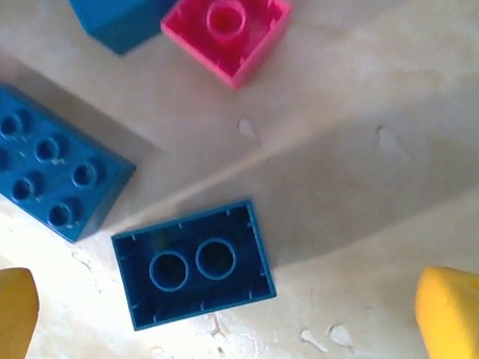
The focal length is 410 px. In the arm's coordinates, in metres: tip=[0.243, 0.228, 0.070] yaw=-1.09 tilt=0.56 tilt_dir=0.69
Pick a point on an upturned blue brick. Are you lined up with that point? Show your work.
Upturned blue brick: pixel (193, 263)
Spot straight below the gripper: (243, 250)
Error right in the image ≈ -0.017 m
Error up in the image ≈ -0.005 m
Image right, in the arm's axes = (cos(yaw), sin(yaw)) = (cos(-1.09), sin(-1.09)) = (0.462, -0.887)
Image up, in the arm's axes = (-sin(yaw), cos(yaw)) = (0.887, 0.462)
Move = error right × image right + error up × image up = -0.017 × (0.462, -0.887) + (-0.005) × (0.887, 0.462) = (-0.012, 0.013) m
Target = tip + move = (0.243, 0.228) + (-0.012, 0.013) = (0.231, 0.241) m
Length of the move = √((-0.012)² + 0.013²) = 0.018 m
Lined up (within 0.02 m)? 0.018 < 0.02, so yes
